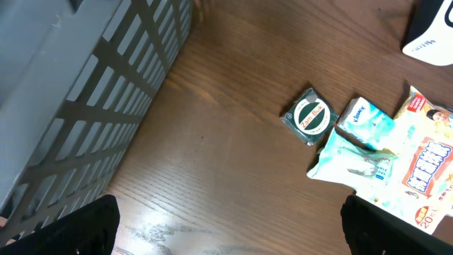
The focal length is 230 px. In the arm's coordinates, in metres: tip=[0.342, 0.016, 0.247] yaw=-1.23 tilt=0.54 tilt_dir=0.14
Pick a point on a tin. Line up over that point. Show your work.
Tin: at (310, 116)
Spot straight below the gripper: (207, 161)
Offset right in the image ≈ 0.151 m
Offset up in the image ≈ 0.069 m
Image right, in the arm's axes = (cos(yaw), sin(yaw)) = (cos(-1.23), sin(-1.23)) = (0.334, -0.942)
Image up, in the arm's axes = (-sin(yaw), cos(yaw)) = (0.942, 0.334)
Move = offset right × image right + offset up × image up = 0.151 × (0.334, -0.942) + 0.069 × (0.942, 0.334) = (0.115, -0.119) m
Goal = tip + move = (0.342, 0.016) + (0.115, -0.119) = (0.457, -0.103) m
Length of the move = √(0.115² + (-0.119)²) = 0.165 m
Lined up already (within 0.02 m)? 0.165 ≥ 0.02, so no
